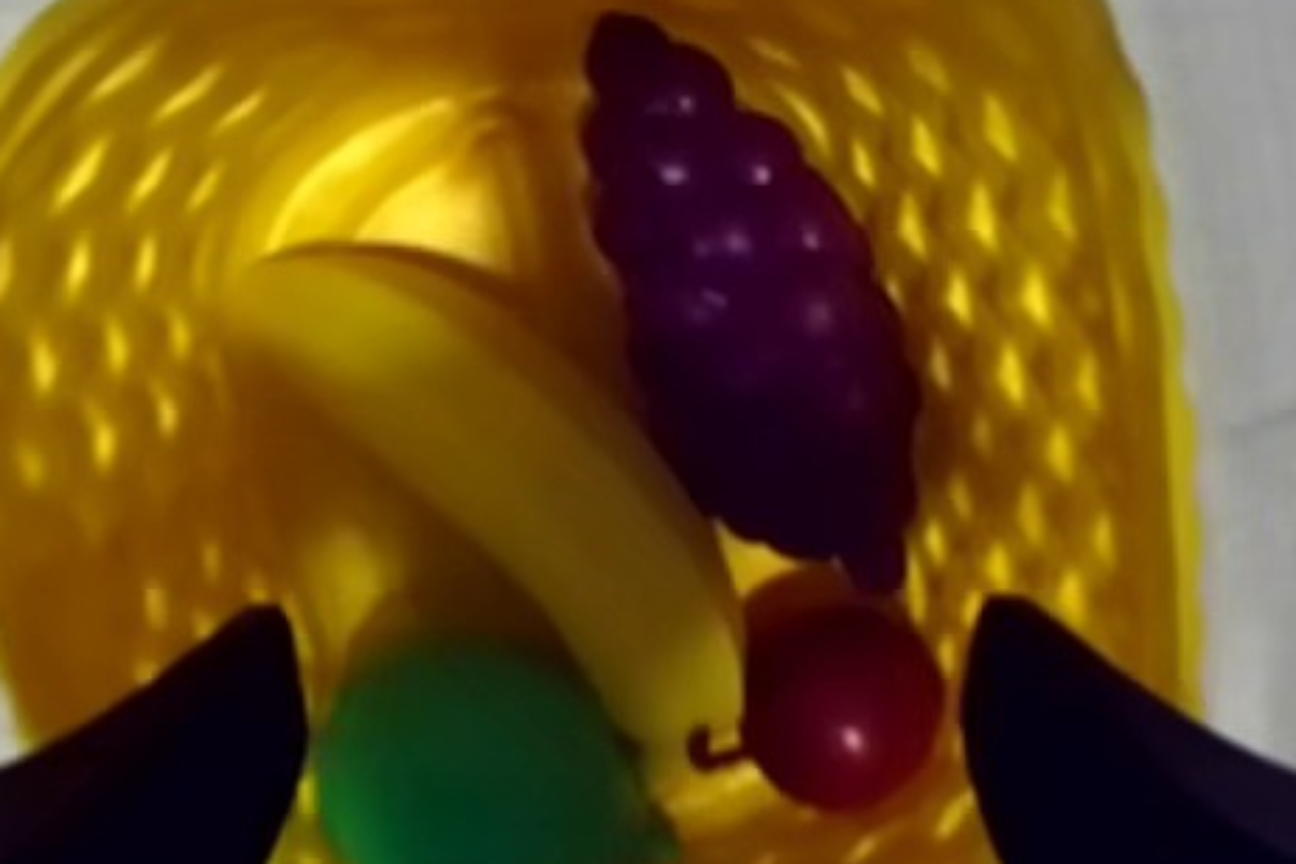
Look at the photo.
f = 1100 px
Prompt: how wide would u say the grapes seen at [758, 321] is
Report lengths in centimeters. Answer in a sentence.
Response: The grapes seen at [758, 321] has a width of 4.8 centimeters.

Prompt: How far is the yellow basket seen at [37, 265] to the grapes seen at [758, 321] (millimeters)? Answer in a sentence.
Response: The distance separating the yellow basket seen at [37, 265] and the grapes seen at [758, 321] is roughly 122 millimeters.

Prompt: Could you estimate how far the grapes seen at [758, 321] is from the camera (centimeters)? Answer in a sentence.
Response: Along the camera's viewing axis, the grapes seen at [758, 321] is 19.1 centimeters out.

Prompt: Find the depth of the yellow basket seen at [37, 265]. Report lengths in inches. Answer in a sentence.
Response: The depth of the yellow basket seen at [37, 265] is 5.8 inches.

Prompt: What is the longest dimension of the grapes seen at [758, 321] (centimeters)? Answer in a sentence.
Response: In real life, the grapes seen at [758, 321] is about 10.4 centimeters long.

